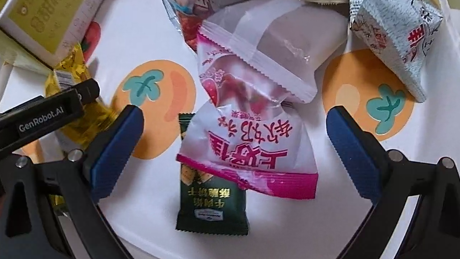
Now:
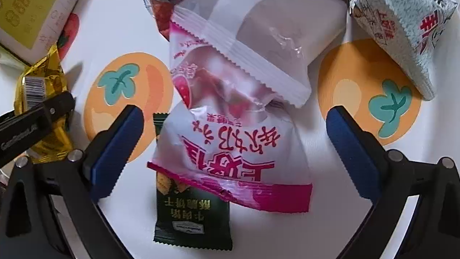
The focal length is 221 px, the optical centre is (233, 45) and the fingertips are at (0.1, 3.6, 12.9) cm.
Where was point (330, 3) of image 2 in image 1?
[333, 18]
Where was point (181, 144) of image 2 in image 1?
[206, 138]
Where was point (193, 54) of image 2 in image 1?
[219, 61]
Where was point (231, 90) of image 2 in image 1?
[253, 90]
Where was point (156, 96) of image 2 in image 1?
[180, 98]
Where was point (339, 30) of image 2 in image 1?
[341, 41]
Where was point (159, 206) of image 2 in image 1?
[182, 196]
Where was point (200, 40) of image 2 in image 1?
[225, 49]
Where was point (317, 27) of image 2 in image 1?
[322, 39]
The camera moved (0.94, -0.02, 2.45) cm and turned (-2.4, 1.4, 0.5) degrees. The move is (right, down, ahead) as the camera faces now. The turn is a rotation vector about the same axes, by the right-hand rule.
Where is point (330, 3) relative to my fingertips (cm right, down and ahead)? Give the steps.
In image 1: (333, 18)
Lens distortion: small
Without the rotation = (333, 18) rotated by (2.4, -1.4, -0.5) degrees = (327, 8)
Parallax in y = 8 − 3 = 5 px, too small to triangulate
Depth by eye ≈ 13.2 cm
Right of the camera ≈ 6.4 cm
Down from the camera ≈ -2.8 cm
Offset = (right, down, depth) − fingertips = (6.4, -2.8, 13.2) − (0.1, 3.6, 12.9) = (6.3, -6.4, 0.3) cm
Is that point where the fingertips would close? no
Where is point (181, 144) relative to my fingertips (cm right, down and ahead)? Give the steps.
In image 1: (206, 138)
Lens distortion: too large to triangulate
Depth by eye ≈ 11.2 cm
Right of the camera ≈ -2.9 cm
Down from the camera ≈ 5.5 cm
Offset = (right, down, depth) − fingertips = (-2.9, 5.5, 11.2) − (0.1, 3.6, 12.9) = (-3.0, 1.9, -1.7) cm
Is that point where the fingertips would close? maybe
